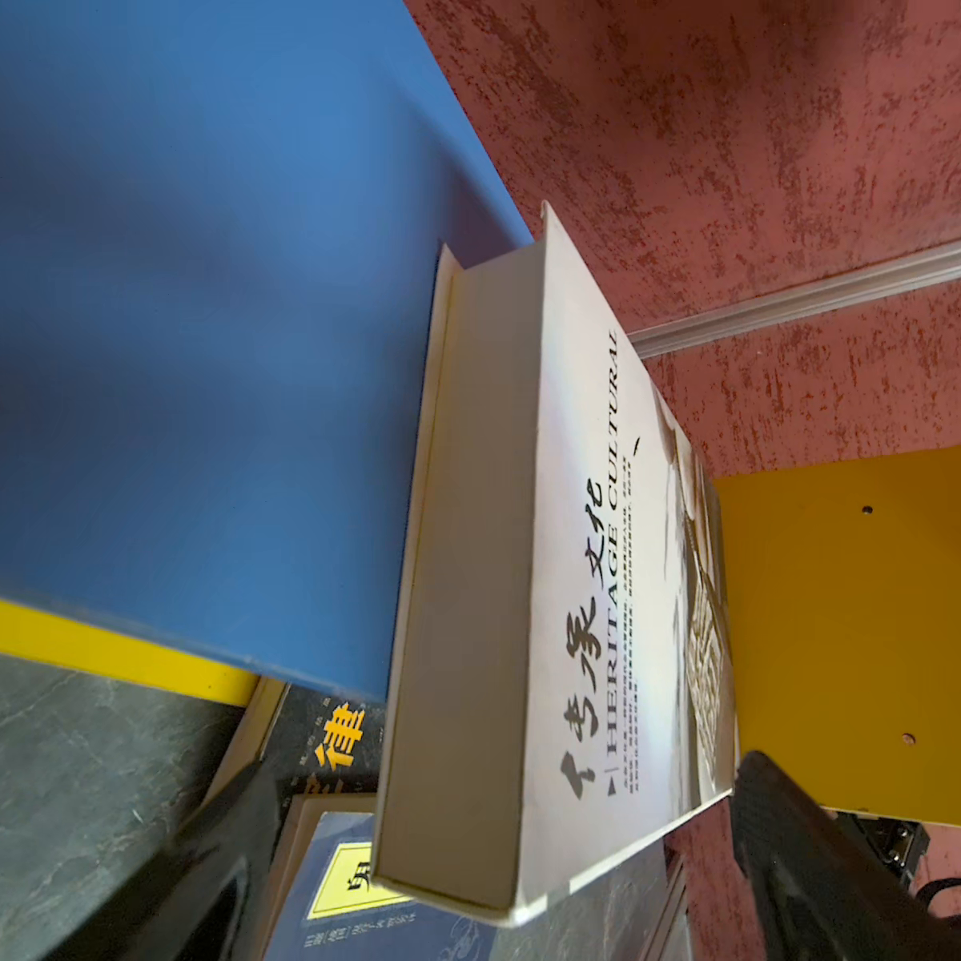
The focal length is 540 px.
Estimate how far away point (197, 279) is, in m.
0.106
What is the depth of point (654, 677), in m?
0.198
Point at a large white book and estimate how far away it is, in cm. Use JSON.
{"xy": [562, 705], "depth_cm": 13.3}
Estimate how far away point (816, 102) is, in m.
0.390
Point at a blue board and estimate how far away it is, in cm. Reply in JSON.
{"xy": [103, 222], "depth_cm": 9.3}
